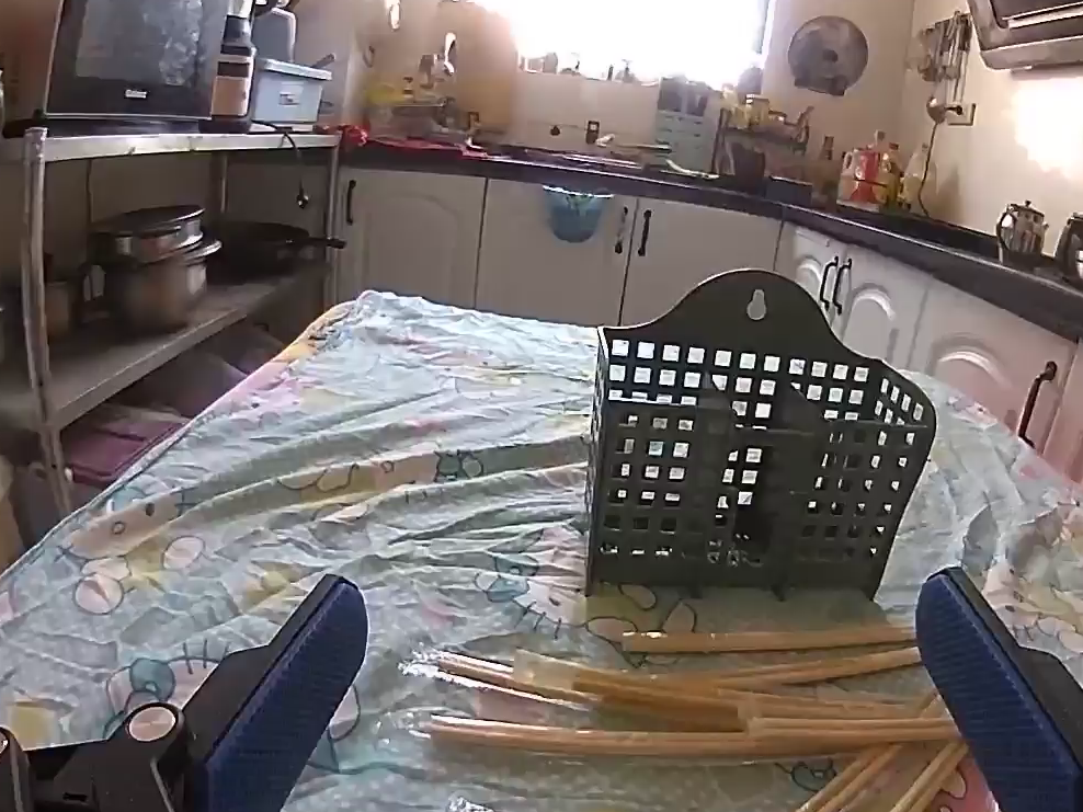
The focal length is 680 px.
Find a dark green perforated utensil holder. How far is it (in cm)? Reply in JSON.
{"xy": [749, 461], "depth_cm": 33.6}
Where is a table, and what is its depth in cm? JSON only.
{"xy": [250, 494], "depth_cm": 35.8}
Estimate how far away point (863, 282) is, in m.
1.326
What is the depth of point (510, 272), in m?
1.810
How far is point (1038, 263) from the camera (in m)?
1.257
